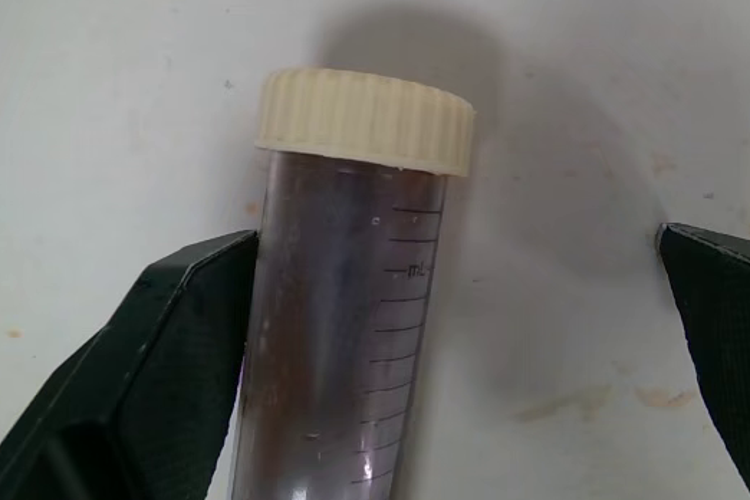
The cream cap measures 11 millimeters across.
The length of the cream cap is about 31 millimeters.
